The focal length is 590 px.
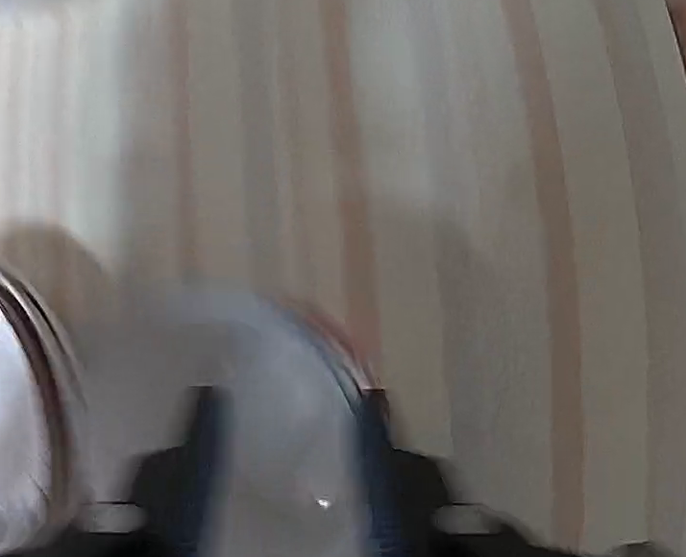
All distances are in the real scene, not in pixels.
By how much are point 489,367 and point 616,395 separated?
52mm

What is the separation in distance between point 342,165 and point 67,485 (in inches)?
7.99

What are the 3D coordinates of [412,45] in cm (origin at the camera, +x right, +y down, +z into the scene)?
(3.1, -9.8, 23.8)

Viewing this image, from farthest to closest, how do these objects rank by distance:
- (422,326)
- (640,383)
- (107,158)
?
(107,158) → (422,326) → (640,383)

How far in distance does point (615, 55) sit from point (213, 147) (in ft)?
0.606

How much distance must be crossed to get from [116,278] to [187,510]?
0.765 feet

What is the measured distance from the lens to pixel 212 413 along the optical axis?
10.9cm

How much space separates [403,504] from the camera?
0.283 ft

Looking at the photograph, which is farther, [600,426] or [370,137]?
[370,137]

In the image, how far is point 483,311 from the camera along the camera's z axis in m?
0.226

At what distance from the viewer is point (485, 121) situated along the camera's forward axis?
0.227 m

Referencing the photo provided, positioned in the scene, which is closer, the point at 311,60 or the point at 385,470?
the point at 385,470

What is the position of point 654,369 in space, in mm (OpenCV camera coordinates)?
(118, 35, 201)

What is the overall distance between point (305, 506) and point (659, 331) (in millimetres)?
162

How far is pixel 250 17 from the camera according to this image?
26.7cm

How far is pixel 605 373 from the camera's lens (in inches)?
8.19

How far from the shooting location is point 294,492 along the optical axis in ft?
0.812

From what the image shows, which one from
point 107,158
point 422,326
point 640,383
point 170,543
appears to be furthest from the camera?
point 107,158

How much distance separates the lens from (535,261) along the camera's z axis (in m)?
0.219

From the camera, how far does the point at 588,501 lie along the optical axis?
0.683ft

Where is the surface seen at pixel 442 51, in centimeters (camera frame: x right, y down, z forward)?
(4.3, -9.4, 23.3)

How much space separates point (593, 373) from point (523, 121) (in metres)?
0.100
